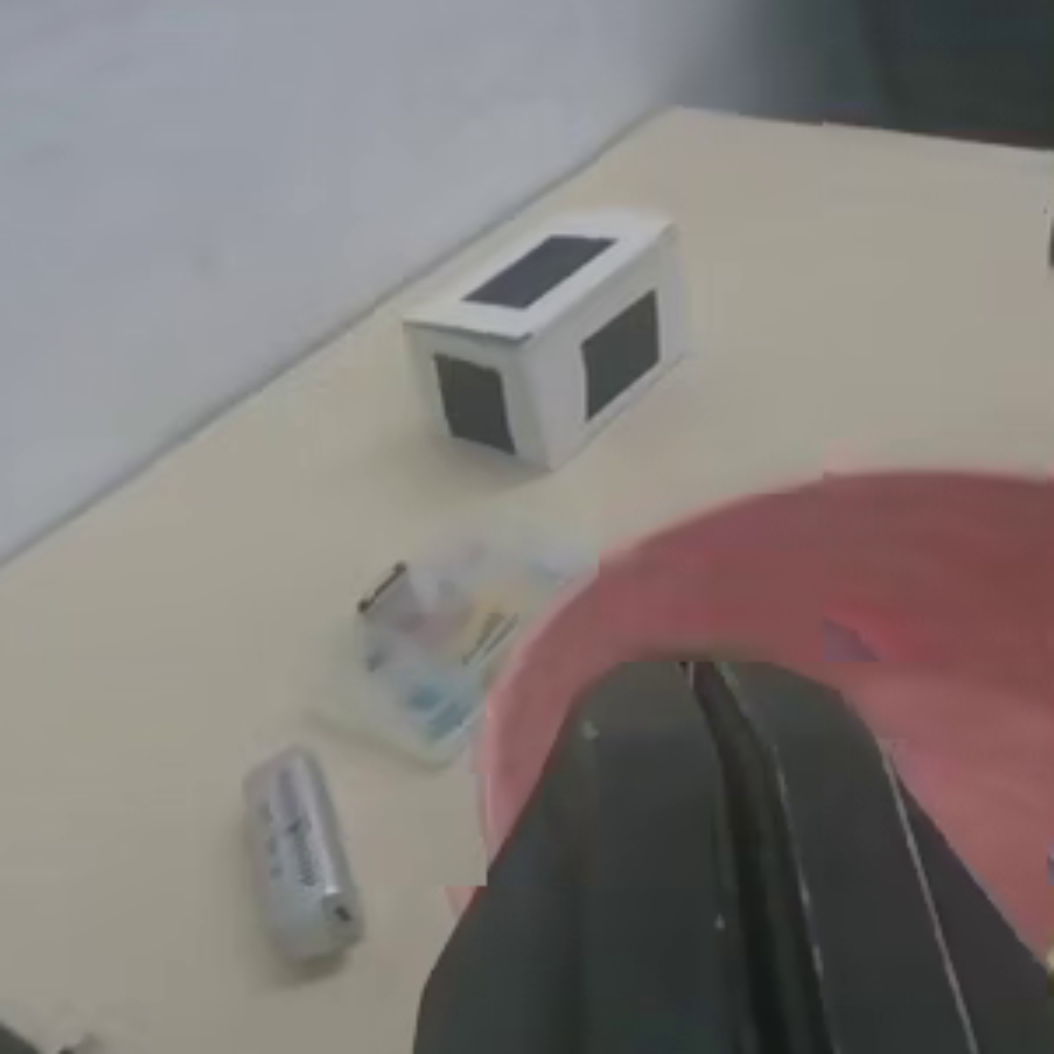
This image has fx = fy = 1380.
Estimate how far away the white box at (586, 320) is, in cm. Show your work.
Real span ~ 12.1 cm
Endpoints: (439, 421), (676, 259)
Span in the image = sqrt((676 - 439)**2 + (421 - 259)**2) = 287 px
Depth = focal length * real span / span in the image = 1380 * 12.1 / 287 = 58.2 cm
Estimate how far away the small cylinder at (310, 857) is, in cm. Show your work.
Real span ~ 2.9 cm
Endpoints: (250, 874), (344, 848)
Span in the image = sqrt((344 - 250)**2 + (874 - 848)**2) = 98 px
Depth = focal length * real span / span in the image = 1380 * 2.9 / 98 = 40.8 cm
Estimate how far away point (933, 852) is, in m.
0.070
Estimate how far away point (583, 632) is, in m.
0.253
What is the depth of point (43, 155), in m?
0.585
